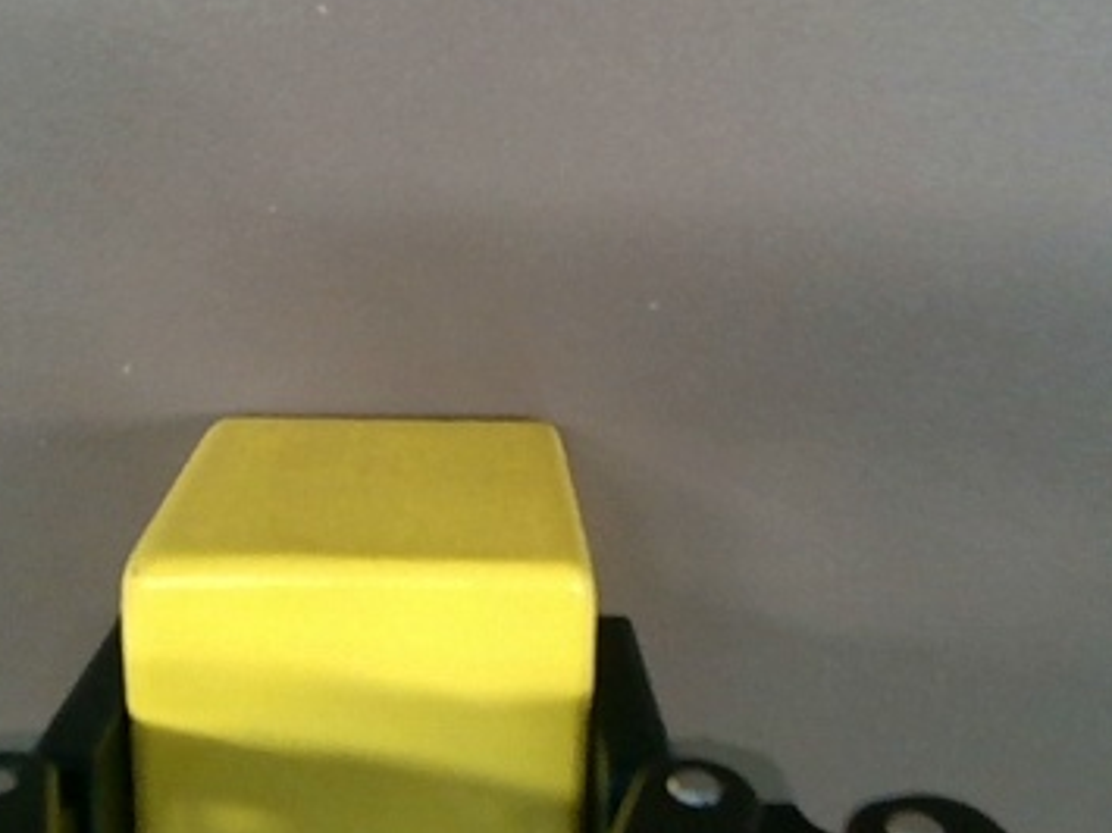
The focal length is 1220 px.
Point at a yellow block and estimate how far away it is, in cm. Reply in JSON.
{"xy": [352, 596], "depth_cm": 12.5}
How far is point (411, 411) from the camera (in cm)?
16.9
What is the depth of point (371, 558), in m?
0.127
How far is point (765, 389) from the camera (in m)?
0.167
